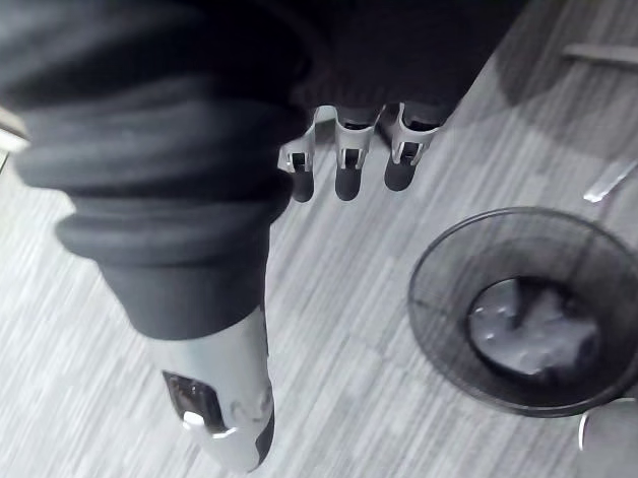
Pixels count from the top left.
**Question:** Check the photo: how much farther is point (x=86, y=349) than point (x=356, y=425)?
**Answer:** ~0.829 m

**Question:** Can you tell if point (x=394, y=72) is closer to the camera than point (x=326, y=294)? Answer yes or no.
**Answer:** Yes

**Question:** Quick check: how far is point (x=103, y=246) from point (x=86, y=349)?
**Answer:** ~1.880 m

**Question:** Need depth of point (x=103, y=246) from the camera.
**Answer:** ~0.046 m

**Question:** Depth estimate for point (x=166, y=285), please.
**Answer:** ~0.049 m

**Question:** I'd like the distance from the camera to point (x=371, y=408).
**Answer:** ~0.626 m

